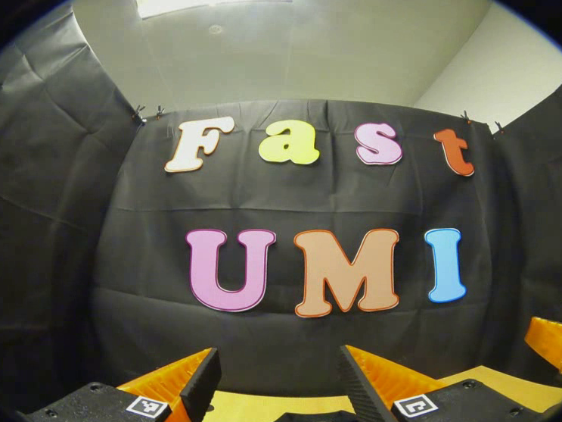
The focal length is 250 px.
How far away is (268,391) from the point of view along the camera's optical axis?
52.8cm

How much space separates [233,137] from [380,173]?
1.881 ft

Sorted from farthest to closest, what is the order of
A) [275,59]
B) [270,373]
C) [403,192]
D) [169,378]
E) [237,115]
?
[275,59] > [237,115] > [403,192] > [270,373] > [169,378]

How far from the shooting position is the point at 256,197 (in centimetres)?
78.2

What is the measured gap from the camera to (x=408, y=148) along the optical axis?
801 millimetres

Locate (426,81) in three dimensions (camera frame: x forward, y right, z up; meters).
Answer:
(1.617, 1.342, 1.417)

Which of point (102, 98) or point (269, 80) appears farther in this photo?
point (269, 80)

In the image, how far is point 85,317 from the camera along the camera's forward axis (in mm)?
598

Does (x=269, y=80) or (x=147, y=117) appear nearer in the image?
(x=147, y=117)

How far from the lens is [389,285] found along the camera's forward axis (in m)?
0.63

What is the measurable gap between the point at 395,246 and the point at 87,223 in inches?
42.22

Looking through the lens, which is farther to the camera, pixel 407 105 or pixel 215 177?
pixel 407 105

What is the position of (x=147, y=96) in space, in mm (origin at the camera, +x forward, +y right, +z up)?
(1884, -1326, 1344)

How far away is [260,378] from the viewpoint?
21.59 inches

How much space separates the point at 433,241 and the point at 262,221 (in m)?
0.56

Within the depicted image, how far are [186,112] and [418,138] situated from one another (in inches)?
41.23

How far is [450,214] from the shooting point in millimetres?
686

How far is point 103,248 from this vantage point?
0.74 m

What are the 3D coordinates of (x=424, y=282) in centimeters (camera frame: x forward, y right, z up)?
(62.4, 45.4, -24.5)

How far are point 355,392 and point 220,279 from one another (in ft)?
2.18

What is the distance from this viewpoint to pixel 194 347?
1.948 ft

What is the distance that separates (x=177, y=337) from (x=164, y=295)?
164 mm

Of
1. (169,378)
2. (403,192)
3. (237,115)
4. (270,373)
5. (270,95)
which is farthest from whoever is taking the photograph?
(270,95)
